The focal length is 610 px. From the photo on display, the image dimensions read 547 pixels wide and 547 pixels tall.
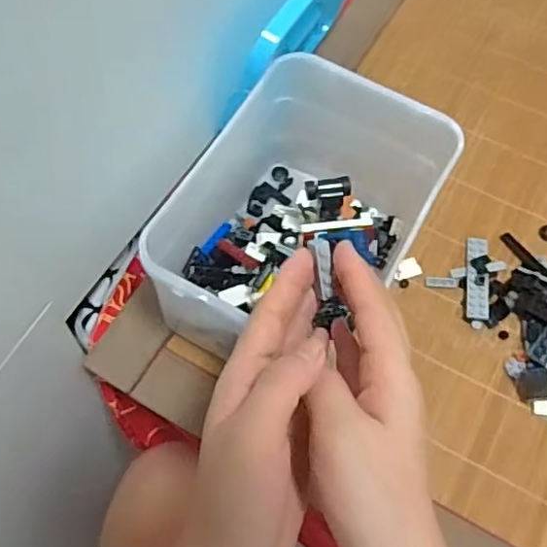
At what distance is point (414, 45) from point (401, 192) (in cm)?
20.5

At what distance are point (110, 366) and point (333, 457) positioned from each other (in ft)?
0.804

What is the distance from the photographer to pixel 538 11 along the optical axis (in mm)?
677

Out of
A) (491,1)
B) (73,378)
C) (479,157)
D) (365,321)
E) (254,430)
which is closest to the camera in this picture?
(254,430)

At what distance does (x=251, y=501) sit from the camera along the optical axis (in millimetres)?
260

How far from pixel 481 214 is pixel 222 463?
380 millimetres

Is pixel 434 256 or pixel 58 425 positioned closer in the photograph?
pixel 58 425

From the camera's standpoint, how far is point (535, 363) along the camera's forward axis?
0.480 m

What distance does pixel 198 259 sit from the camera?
46.9 centimetres

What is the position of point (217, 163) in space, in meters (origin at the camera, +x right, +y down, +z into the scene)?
(-0.043, -0.079, 0.446)

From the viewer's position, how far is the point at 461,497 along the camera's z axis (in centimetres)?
43.3

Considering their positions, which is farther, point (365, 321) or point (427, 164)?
point (427, 164)

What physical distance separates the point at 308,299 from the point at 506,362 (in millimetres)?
223

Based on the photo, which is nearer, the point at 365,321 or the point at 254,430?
the point at 254,430

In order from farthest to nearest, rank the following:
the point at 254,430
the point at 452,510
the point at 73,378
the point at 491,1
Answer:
1. the point at 491,1
2. the point at 73,378
3. the point at 452,510
4. the point at 254,430

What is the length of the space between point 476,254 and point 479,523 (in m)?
0.216

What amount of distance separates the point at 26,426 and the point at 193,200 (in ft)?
0.682

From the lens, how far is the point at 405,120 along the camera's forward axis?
18.21 inches

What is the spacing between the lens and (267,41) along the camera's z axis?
0.444m

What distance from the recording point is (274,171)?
0.556m

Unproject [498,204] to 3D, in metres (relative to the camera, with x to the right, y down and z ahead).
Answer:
(0.196, -0.059, 0.556)

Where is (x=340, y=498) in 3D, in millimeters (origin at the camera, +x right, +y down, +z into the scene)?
(27, 94, 252)

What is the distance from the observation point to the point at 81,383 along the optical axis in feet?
1.589
